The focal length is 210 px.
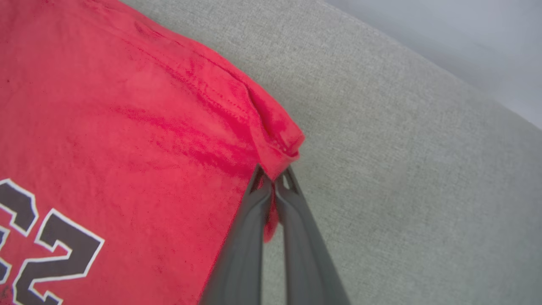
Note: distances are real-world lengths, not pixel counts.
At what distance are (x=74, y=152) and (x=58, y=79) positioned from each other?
5.4 centimetres

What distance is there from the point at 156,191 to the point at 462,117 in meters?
0.264

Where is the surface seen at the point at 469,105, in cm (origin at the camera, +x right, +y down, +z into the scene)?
(18.2, -4.1, 18.2)

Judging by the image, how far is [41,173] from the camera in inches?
5.54

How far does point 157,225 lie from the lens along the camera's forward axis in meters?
0.148

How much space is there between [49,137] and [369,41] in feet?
0.843

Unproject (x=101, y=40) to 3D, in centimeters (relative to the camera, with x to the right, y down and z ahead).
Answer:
(-12.3, -8.0, 14.5)

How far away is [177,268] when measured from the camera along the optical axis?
0.149 m

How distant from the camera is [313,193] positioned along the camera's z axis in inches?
6.22

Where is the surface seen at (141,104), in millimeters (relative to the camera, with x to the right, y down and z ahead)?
(-94, -33, 149)

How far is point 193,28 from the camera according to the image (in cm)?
15.2

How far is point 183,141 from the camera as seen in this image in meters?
0.153

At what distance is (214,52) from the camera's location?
14.8 centimetres

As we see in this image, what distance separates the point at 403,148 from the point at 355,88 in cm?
6.3

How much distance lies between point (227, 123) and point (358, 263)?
15.1 centimetres

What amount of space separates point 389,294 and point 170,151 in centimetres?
21.3

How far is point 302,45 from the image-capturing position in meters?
0.161

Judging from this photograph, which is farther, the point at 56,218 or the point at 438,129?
the point at 438,129

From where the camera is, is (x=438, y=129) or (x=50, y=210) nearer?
(x=50, y=210)

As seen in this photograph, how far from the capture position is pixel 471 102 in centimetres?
18.3
